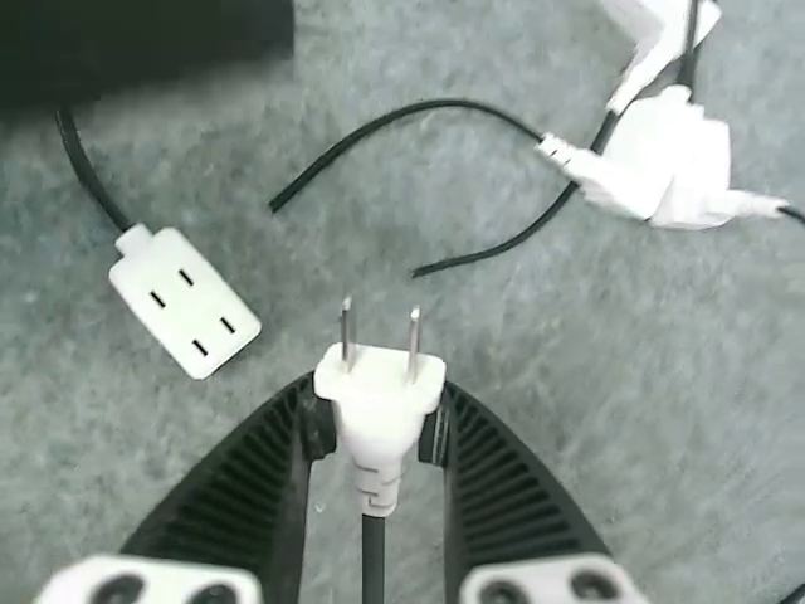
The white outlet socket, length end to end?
5.8 cm
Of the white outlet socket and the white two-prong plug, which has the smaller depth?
the white two-prong plug
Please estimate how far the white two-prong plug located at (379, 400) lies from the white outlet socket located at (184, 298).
11.7 cm
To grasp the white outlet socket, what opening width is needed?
3.2 cm
